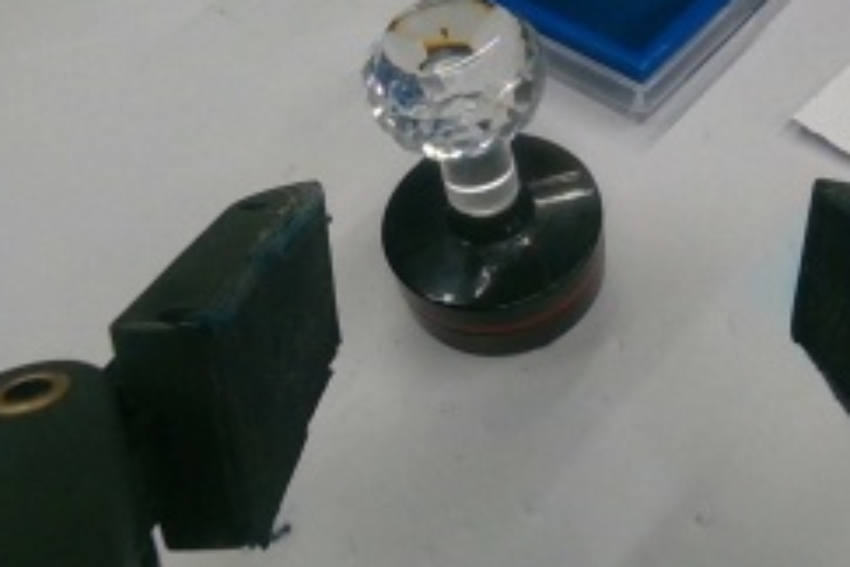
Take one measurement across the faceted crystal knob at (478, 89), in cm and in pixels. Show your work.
Physical size: about 3.1 cm
Edge pixels: (412, 148), (535, 39)
Size in the image = sqrt((535 - 412)^2 + (148 - 39)^2) = 164 px
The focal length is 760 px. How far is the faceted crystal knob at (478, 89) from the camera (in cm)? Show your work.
Distance = focal length * physical size / size in the image = 760 * 3.1 / 164 = 14.4 cm
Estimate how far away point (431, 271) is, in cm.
17.2
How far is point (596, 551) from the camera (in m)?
0.16
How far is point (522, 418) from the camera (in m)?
0.17
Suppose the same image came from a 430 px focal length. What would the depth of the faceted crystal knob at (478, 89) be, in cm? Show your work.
Distance = focal length * physical size / size in the image = 430 * 3.1 / 164 = 8.1 cm
